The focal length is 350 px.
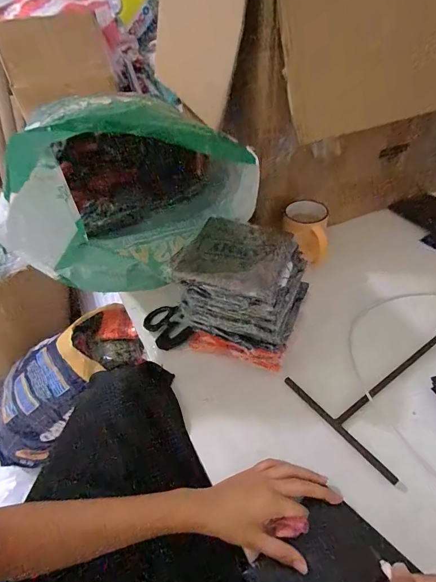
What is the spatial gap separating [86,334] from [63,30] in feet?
2.646

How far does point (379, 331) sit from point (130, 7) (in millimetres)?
1749

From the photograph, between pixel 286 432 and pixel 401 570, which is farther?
pixel 286 432

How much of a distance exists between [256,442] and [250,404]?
5.3 centimetres

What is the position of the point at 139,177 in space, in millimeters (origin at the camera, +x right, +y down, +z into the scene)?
(-167, -234, 776)

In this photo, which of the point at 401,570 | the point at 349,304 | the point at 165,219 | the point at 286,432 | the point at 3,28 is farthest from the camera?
the point at 3,28

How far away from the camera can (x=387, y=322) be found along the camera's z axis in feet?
1.836

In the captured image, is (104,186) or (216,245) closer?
(216,245)

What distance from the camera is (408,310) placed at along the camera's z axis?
57.1cm

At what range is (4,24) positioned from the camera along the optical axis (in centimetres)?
96.8

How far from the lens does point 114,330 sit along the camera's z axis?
96.7 centimetres

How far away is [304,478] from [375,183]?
2.064ft

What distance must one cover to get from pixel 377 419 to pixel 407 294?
0.864 feet

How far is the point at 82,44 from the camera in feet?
3.432

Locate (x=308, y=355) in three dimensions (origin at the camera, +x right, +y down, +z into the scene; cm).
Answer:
(13.9, 10.3, 52.5)

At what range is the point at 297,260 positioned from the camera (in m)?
0.477

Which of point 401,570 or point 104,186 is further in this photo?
point 104,186

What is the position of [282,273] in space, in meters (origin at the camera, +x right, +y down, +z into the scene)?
(0.080, -0.017, 0.432)

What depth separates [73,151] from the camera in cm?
67.2

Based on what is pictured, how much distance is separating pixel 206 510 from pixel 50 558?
151mm

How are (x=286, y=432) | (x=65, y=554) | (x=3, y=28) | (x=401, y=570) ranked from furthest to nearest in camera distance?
(x=3, y=28) > (x=286, y=432) > (x=65, y=554) > (x=401, y=570)

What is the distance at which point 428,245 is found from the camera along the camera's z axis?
27.69 inches

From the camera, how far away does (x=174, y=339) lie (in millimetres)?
554
